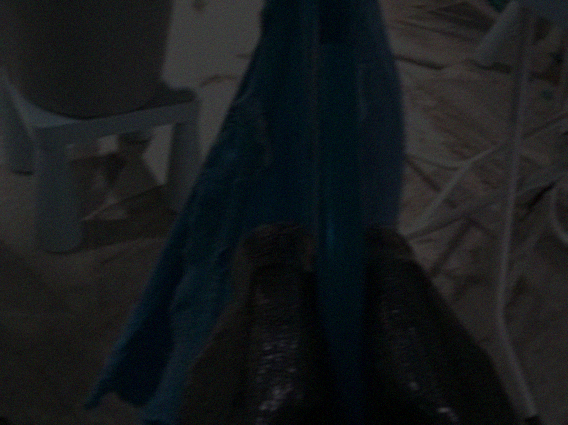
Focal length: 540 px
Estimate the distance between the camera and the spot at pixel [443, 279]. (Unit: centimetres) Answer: 120cm
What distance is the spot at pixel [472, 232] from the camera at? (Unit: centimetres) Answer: 132cm
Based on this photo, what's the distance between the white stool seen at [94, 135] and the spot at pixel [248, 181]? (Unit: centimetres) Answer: 84cm
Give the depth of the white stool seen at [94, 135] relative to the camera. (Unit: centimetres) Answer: 93cm
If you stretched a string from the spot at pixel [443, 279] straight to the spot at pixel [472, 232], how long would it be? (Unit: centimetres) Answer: 20cm
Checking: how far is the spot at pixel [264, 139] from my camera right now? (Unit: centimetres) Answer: 15cm
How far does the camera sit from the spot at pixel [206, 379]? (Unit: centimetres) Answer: 6cm
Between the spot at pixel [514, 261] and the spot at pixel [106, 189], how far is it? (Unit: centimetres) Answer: 95cm
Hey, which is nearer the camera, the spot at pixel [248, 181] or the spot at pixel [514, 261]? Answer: The spot at pixel [248, 181]
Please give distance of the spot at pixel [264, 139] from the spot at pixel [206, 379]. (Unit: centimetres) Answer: 10cm
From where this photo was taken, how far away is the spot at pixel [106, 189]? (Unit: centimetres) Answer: 117cm
